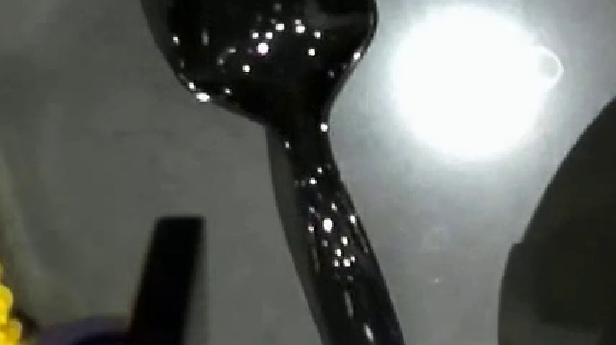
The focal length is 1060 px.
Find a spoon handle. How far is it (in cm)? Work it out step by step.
Location: (347, 291)
Endpoints: (320, 330), (391, 304)
Apparent size = √((391 - 320)² + (330 - 304)²) = 76 px
Physical size ≈ 2.3 cm
Depth = focal length × physical size / apparent size = 1060 × 2.3 / 76 = 32.1 cm
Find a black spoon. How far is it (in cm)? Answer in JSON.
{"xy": [271, 3], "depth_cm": 26.6}
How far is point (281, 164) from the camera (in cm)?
31.2
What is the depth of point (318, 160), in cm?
29.1
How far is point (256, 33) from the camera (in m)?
0.269
